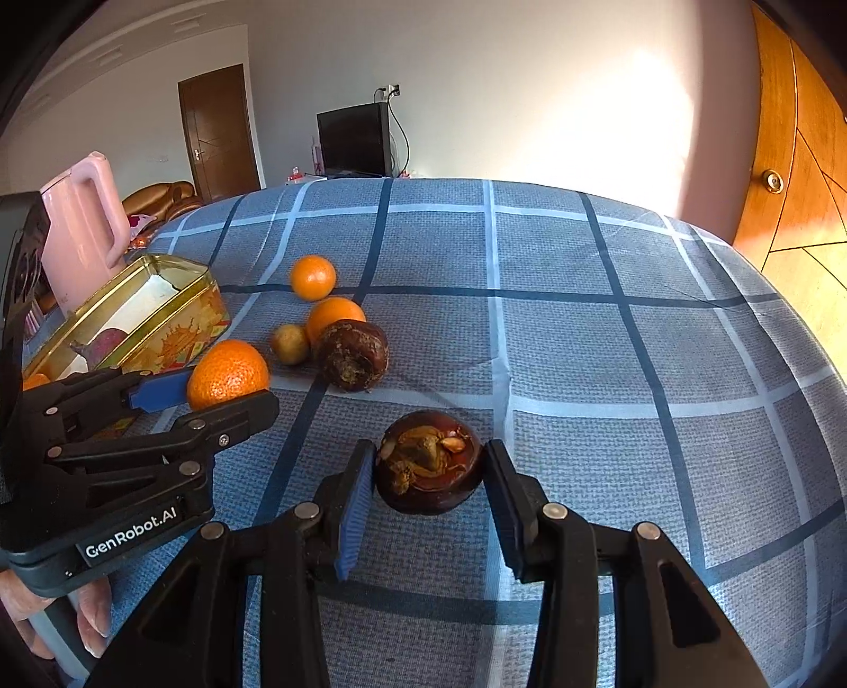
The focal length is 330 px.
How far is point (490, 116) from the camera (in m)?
1.058
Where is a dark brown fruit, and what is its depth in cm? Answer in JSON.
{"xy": [351, 352], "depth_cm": 16.2}
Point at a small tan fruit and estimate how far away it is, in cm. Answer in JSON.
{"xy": [289, 342], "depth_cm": 18.3}
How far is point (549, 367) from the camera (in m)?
0.187
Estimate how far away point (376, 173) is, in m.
1.554
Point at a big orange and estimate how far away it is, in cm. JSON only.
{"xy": [231, 371], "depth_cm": 12.8}
